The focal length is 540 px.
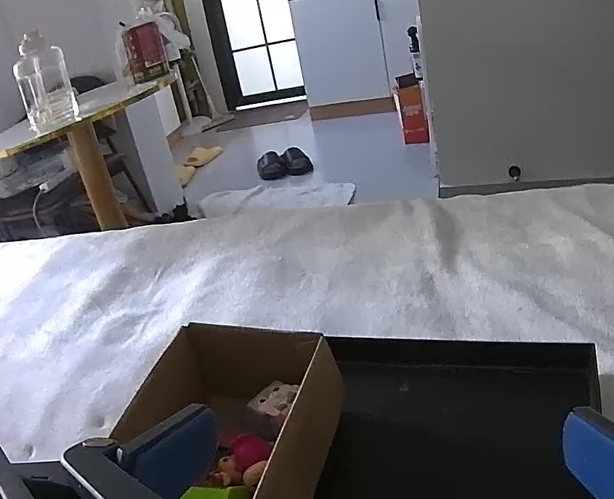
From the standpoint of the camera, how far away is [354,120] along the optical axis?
2686 millimetres

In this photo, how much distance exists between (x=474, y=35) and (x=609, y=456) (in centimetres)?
153.5

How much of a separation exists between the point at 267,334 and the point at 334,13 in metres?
2.419

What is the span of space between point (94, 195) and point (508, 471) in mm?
1136

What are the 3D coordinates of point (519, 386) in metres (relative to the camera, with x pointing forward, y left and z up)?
(0.440, -0.186, -0.121)

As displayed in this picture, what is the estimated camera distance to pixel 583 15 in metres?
1.286

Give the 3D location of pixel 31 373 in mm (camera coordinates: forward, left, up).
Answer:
(645, 375, -159)

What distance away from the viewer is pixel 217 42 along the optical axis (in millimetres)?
3163

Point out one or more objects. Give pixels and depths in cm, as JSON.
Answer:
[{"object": "box", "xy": [316, 375], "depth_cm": 41.1}, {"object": "tray", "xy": [469, 404], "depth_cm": 43.8}]

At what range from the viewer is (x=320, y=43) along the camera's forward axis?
2.637 metres

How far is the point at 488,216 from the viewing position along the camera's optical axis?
72.3 cm

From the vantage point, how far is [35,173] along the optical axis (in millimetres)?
1592

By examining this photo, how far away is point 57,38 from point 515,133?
159.1cm

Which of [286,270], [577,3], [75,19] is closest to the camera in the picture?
[286,270]

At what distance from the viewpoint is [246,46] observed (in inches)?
124.94

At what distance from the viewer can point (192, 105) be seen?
3246 millimetres

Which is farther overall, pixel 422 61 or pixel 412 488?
pixel 422 61

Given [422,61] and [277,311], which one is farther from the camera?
[422,61]
